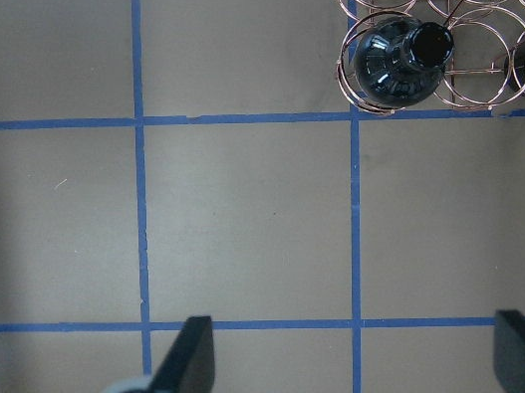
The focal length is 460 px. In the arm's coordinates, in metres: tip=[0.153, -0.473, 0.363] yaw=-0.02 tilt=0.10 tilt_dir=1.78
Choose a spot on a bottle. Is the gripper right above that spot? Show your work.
Bottle: pixel (390, 69)
Going straight down, the gripper lands at: (335, 206)
Offset right in the image ≈ 0.038 m
Offset up in the image ≈ 0.122 m
Image right, in the arm's axes = (cos(yaw), sin(yaw)) = (cos(-0.02), sin(-0.02)) = (1.000, -0.020)
Image up, in the arm's axes = (-sin(yaw), cos(yaw)) = (0.020, 1.000)
Move = offset right · image right + offset up · image up = 0.038 · (1.000, -0.020) + 0.122 · (0.020, 1.000) = (0.040, 0.121) m
Target = tip + move = (0.153, -0.473) + (0.040, 0.121) = (0.193, -0.352) m
Length of the move = √(0.040² + 0.121²) = 0.127 m
Lined up (within 0.02 m)? 0.127 ≥ 0.02, so no
